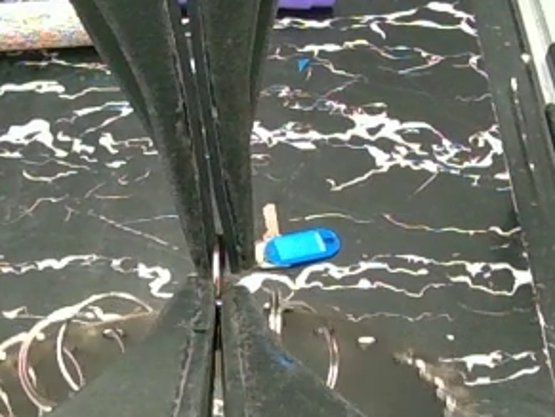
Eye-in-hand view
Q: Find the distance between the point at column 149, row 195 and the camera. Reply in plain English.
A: The range from the camera to the point at column 149, row 195 is 51.0 centimetres.
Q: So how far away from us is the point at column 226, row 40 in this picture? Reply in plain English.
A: The distance between the camera and the point at column 226, row 40 comes out to 12.7 centimetres.
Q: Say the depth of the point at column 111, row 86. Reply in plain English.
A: The point at column 111, row 86 appears at a camera distance of 58.6 centimetres.
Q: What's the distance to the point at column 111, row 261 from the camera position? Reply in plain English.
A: Measured from the camera, the point at column 111, row 261 is 47.4 centimetres away.
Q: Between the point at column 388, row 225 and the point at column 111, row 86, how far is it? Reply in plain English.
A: The direct distance between the point at column 111, row 86 and the point at column 388, row 225 works out to 24.8 centimetres.
